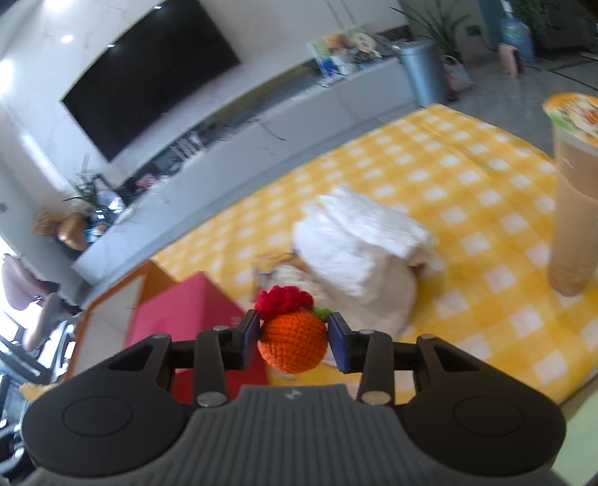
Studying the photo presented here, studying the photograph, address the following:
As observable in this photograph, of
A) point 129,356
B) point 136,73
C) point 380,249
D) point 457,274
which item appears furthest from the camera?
point 136,73

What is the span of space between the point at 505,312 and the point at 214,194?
1.671 m

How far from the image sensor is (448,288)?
24.1 centimetres

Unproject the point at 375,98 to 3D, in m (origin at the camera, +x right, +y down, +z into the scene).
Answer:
(0.455, -0.867, 1.373)

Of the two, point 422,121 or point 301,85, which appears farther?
point 301,85

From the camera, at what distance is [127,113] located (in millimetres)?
1351

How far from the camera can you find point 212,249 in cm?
50.4

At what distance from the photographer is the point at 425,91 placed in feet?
3.968

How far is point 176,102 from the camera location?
138.8 cm

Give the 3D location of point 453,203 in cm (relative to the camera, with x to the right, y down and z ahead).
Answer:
(19.6, -5.9, 30.3)

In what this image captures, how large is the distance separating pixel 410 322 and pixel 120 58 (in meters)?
1.869

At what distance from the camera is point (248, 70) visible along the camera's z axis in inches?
55.43

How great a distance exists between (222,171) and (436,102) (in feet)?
4.240

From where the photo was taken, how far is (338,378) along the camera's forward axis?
0.781 ft

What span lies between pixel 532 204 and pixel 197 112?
176.8cm

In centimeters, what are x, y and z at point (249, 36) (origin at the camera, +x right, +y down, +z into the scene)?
(-26.6, -124.7, 126.4)

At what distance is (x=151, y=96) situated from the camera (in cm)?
132.4

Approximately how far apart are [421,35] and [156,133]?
1.873 meters

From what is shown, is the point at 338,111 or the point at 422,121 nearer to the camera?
the point at 422,121

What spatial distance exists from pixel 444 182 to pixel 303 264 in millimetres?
223

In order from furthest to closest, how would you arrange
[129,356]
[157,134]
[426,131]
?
[157,134] > [426,131] > [129,356]

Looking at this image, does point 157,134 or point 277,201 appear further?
point 157,134

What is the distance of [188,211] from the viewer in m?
1.711
